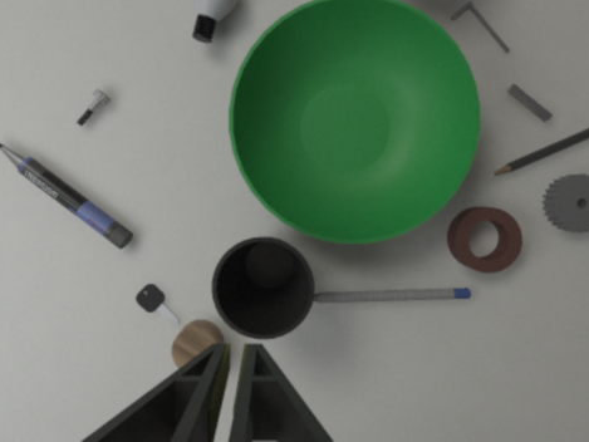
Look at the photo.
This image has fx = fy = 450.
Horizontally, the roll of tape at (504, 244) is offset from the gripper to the right.
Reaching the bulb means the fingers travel 4 cm to the left, 19 cm up and 23 cm forward.
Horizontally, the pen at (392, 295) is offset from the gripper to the right.
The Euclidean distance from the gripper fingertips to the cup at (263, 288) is 25 cm.
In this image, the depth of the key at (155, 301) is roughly 38 cm.
